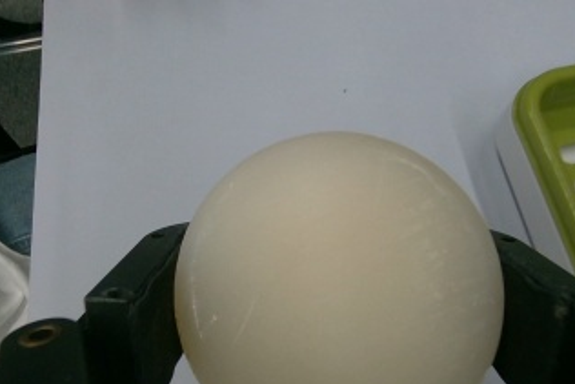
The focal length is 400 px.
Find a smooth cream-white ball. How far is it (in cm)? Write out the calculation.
Position in the image: (339, 295)
Endpoints: (175, 284), (501, 284)
Span in the image = 501 − 175 = 326 px
Real span ≈ 6.3 cm
Depth = focal length × real span / span in the image = 400 × 6.3 / 326 = 7.7 cm
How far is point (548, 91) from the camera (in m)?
0.167
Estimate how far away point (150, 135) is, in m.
0.216
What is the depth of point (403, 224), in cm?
7.3
